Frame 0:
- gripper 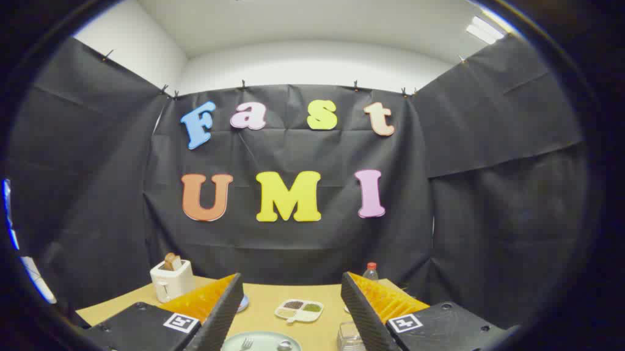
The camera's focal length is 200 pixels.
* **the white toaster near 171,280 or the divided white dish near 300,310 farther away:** divided white dish
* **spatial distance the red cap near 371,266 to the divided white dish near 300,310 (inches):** 12.2
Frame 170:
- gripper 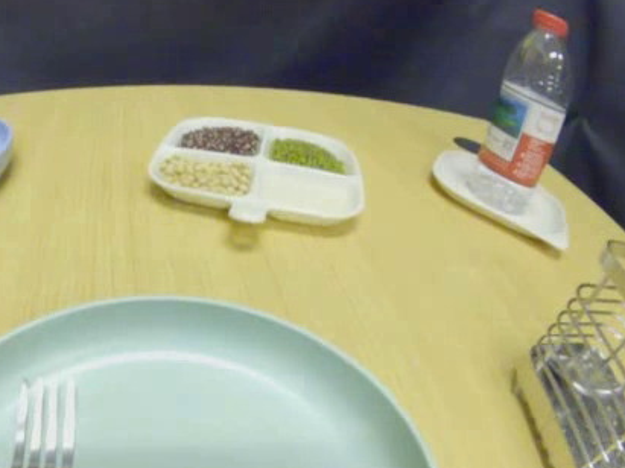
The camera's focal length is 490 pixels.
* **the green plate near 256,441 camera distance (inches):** 7.0
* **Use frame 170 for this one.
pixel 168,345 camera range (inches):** 8.1
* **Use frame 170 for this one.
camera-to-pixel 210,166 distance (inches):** 14.3
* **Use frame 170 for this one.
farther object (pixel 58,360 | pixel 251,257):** pixel 251,257
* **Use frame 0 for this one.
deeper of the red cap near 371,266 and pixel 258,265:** pixel 258,265
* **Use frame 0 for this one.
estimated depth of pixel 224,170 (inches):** 41.1
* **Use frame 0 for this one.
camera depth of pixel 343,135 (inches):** 47.0
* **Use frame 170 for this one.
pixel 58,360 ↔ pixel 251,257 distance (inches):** 5.6
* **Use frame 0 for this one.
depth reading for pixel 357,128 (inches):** 47.3
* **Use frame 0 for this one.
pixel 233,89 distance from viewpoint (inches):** 46.1
